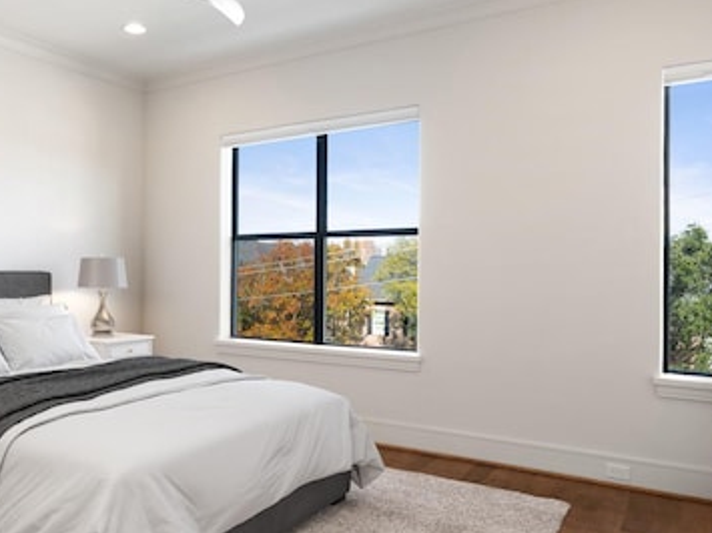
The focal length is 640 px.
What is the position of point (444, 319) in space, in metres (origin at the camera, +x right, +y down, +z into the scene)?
(0.55, 0.34, 4.19)

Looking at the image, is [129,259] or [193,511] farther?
[129,259]

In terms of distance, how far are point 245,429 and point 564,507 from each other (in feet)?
5.84

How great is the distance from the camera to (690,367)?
3.68m

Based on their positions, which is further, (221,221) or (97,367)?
(221,221)

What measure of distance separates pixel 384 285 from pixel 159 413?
94.2 inches

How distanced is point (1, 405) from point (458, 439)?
2.72m

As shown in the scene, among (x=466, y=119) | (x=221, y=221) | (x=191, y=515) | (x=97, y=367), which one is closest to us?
(x=191, y=515)

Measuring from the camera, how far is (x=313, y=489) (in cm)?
297

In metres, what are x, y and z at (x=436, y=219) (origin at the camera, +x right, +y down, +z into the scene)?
(0.50, -0.30, 4.21)

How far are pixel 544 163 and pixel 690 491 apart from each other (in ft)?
6.27

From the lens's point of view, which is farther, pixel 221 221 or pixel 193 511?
pixel 221 221

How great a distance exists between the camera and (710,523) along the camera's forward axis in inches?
127

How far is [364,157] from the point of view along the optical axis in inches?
186

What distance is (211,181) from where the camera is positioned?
508cm

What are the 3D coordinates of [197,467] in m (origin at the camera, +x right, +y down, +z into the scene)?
(-0.55, 0.69, 2.17)

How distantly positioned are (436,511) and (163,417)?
1.48 m

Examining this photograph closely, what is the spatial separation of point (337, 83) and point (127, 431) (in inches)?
122

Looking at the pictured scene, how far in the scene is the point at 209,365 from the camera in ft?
11.3

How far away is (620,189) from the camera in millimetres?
3677

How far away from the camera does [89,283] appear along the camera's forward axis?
4.48 metres

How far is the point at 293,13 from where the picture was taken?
413cm

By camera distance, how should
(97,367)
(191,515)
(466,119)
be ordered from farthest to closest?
1. (466,119)
2. (97,367)
3. (191,515)
